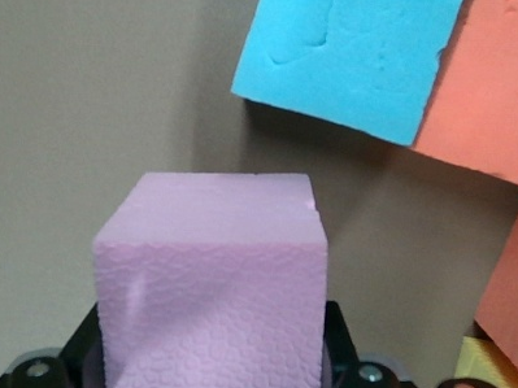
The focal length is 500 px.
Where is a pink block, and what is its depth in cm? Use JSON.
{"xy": [212, 260], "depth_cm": 12.3}
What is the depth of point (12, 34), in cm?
21.7
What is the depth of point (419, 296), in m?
0.220
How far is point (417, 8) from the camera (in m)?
0.150
